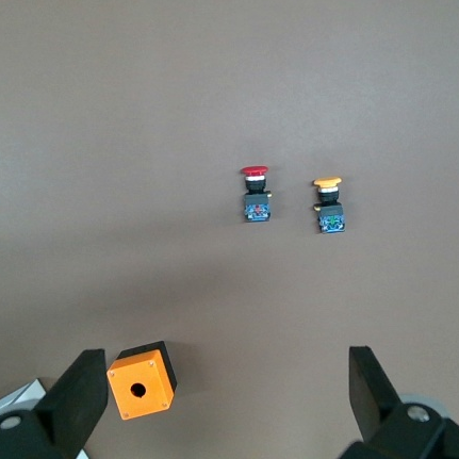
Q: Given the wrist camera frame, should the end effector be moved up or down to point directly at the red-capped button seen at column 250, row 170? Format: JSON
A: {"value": "up"}
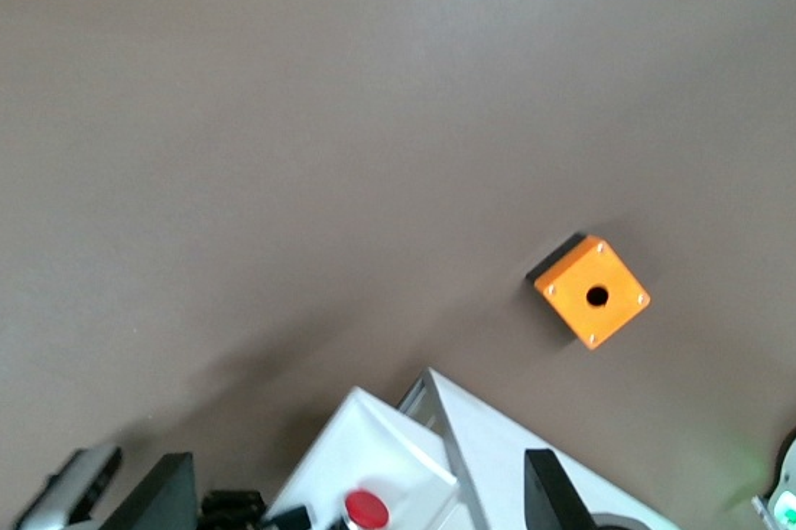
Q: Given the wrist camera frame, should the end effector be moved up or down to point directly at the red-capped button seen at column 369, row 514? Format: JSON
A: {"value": "down"}
